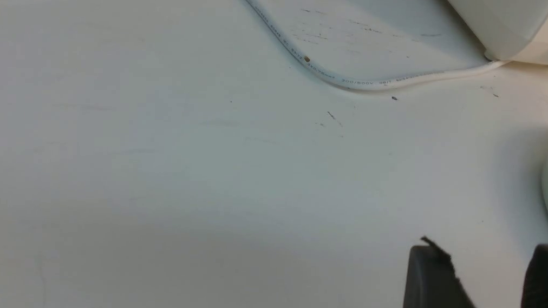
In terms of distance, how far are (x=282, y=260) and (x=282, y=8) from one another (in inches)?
8.68

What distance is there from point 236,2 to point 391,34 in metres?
0.130

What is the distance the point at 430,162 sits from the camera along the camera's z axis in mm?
304

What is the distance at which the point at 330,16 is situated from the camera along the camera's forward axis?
1.279 ft

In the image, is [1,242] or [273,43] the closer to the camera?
[1,242]

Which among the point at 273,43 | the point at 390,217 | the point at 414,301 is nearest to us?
the point at 414,301

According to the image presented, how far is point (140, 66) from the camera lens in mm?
287

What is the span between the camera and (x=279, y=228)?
0.773 ft

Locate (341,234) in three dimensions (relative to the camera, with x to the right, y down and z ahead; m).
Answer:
(0.034, 0.040, 0.245)

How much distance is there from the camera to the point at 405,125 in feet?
1.057

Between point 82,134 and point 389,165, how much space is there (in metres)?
0.169

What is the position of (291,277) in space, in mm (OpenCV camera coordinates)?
(8, 56, 220)

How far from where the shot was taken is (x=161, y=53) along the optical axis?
0.984 ft

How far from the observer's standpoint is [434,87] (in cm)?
36.5

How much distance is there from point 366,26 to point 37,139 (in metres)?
0.264

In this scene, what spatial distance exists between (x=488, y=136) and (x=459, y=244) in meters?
0.113

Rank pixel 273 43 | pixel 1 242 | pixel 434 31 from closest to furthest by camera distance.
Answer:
1. pixel 1 242
2. pixel 273 43
3. pixel 434 31

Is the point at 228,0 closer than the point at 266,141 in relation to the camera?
No

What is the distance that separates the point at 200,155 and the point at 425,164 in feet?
0.462

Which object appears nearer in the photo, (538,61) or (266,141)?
(266,141)

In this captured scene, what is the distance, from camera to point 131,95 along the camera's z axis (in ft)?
0.882

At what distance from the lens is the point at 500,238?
27.6 cm

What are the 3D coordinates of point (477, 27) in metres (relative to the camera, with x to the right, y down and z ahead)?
(0.175, -0.109, 0.416)
